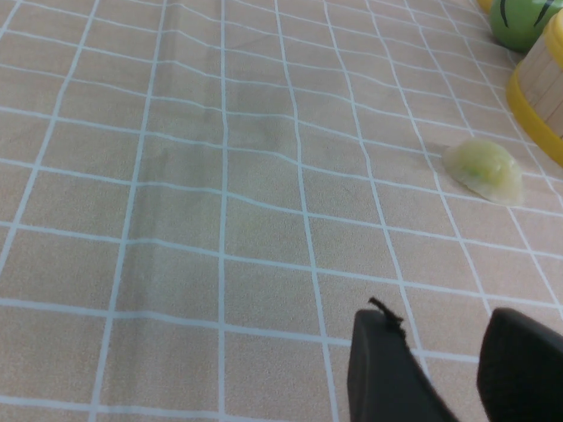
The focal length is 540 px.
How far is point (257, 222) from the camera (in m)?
0.282
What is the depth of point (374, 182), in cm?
33.1
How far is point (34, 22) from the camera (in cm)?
35.6
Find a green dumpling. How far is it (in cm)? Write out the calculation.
Position in the image: (484, 170)
Edges: (449, 148), (522, 188)
Apparent span = sqrt((522 - 449)**2 + (188 - 148)**2) = 83 px
Physical span ~ 5.5 cm
Distance = focal length * physical span / apparent span = 540 * 5.5 / 83 = 35.8 cm
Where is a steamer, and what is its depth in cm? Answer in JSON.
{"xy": [561, 95], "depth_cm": 40.6}
